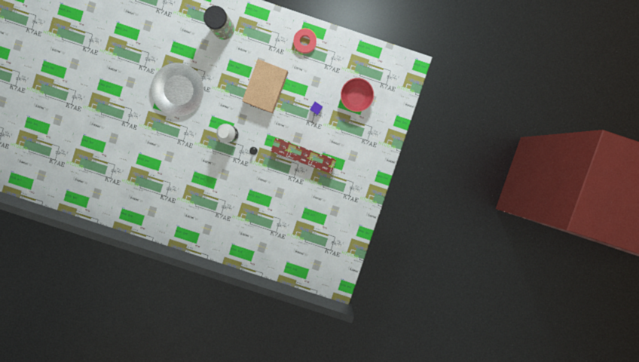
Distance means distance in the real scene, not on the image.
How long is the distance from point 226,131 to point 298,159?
227 millimetres

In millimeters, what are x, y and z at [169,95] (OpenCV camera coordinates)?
(-456, -261, 1406)

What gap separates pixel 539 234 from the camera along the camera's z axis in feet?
7.52

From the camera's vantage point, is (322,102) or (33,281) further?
(33,281)

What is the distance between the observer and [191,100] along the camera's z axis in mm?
1403

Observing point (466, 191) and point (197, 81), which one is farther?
point (466, 191)

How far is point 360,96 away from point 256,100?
31.4cm

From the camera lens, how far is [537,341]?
7.614ft

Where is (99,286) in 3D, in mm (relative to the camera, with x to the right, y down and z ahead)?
(-1099, 526, 2308)

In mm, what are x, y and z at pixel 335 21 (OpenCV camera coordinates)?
(78, -772, 2235)

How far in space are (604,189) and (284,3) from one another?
1591mm

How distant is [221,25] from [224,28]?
24 millimetres

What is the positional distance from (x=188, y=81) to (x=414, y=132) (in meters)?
1.22

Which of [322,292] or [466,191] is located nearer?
[322,292]

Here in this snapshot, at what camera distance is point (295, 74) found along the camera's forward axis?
1.41 m

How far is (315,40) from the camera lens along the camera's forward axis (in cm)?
138.2

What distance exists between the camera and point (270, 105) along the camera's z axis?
137.0 cm

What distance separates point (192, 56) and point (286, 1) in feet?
3.23

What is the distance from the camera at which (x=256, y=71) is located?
1.36m

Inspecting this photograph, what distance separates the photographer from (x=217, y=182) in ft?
4.67

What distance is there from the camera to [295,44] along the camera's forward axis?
1.38m
